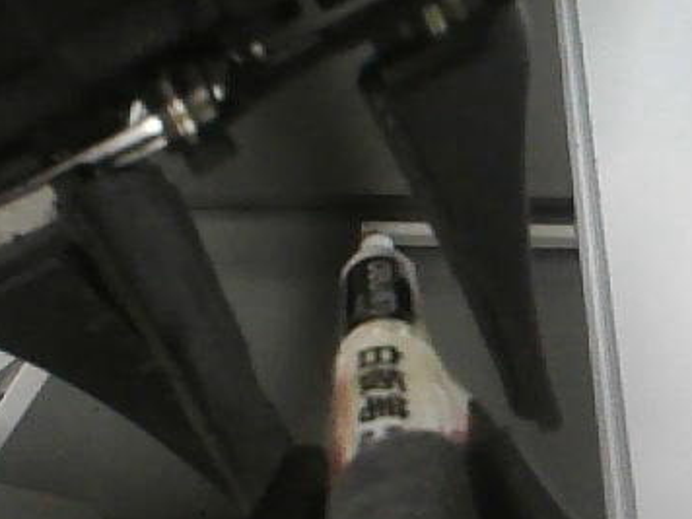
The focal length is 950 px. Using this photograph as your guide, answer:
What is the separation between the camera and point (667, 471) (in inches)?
16.61

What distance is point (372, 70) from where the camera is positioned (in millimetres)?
147

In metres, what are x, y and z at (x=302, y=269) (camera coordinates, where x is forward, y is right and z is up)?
(1.296, -0.059, -0.013)

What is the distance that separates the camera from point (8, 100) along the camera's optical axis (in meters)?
0.136

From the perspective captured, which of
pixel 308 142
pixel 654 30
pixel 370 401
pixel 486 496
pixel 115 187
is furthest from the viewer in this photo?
pixel 308 142

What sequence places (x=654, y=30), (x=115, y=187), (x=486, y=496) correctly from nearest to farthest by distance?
(x=486, y=496)
(x=115, y=187)
(x=654, y=30)

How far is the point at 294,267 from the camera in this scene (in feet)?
4.259

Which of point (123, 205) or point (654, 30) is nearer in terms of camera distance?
point (123, 205)

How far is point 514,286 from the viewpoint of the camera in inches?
6.65

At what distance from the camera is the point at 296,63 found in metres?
0.145

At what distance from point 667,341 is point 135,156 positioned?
1.147 ft

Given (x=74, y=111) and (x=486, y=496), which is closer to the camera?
(x=486, y=496)

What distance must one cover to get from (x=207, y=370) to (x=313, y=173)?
1.093 m

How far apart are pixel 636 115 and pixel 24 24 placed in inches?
16.66

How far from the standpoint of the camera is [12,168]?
5.71 inches

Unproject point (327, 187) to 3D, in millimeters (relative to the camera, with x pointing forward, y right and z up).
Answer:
(1269, -24, 95)

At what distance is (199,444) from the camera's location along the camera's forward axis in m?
0.172

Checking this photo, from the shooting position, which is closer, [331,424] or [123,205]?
[331,424]

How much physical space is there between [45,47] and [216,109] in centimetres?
2.5

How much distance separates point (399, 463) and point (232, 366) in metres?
0.066

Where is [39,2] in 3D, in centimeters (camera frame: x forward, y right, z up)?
(12.4, -3.9, 3.2)

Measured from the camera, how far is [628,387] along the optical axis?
45.5 centimetres

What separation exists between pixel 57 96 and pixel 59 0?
0.016m
